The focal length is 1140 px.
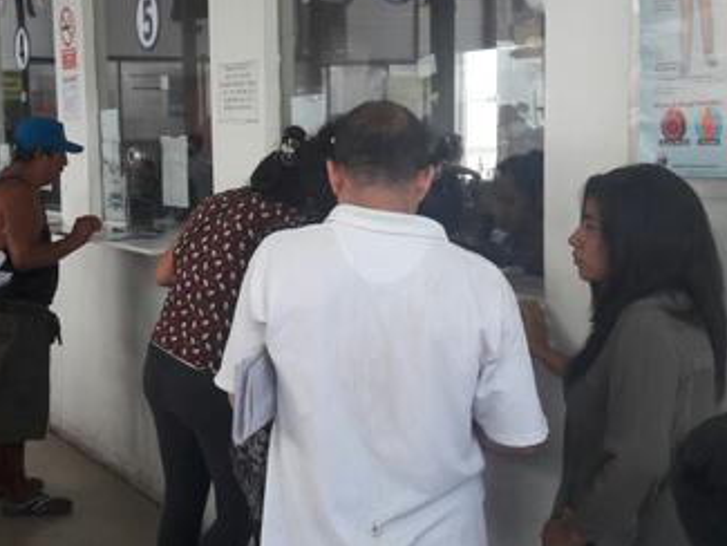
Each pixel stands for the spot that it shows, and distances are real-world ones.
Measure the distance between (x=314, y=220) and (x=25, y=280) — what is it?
1.81m

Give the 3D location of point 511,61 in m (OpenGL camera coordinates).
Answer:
(0.35, 0.51, -2.79)

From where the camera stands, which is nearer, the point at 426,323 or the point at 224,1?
the point at 426,323

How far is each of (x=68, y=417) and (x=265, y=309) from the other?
357 centimetres

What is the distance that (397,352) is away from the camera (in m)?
1.78

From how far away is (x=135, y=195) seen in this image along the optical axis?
4.68m

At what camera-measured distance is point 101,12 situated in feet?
15.4

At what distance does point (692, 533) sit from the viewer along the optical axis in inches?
51.8

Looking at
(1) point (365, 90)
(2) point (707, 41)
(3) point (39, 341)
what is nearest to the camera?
(2) point (707, 41)

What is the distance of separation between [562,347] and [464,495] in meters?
0.70

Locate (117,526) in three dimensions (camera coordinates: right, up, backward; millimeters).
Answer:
(-881, -911, -4060)

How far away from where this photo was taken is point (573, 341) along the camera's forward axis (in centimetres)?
249

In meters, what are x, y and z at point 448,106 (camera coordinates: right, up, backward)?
(0.22, 0.44, -3.03)

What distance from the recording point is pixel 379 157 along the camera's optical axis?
182cm

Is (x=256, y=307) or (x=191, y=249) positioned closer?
(x=256, y=307)

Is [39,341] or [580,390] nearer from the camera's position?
[580,390]

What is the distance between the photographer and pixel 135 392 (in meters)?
4.46

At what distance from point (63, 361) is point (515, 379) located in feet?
12.2

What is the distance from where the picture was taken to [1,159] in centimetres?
603

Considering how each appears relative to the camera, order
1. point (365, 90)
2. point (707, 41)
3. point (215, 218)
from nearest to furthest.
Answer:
point (707, 41) → point (215, 218) → point (365, 90)

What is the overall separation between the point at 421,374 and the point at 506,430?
177 millimetres

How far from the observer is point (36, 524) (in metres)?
4.07

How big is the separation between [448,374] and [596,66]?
0.86 metres
